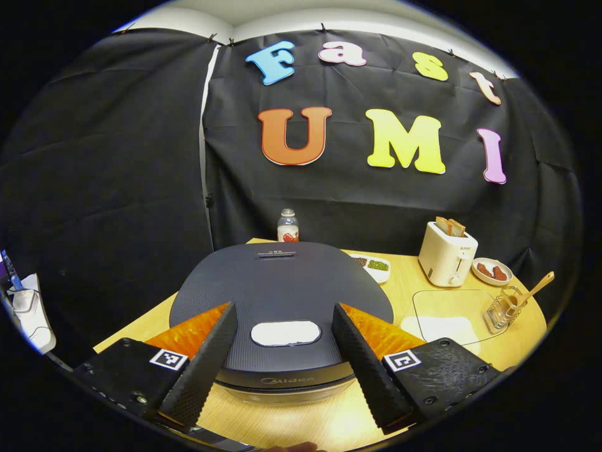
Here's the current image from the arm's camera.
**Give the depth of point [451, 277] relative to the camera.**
Approximately 41.3 centimeters

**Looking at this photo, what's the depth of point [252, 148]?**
Approximately 77.4 centimeters

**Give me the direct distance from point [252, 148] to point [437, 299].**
Approximately 89.0 centimeters

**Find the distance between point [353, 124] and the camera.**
Approximately 66.2 centimeters

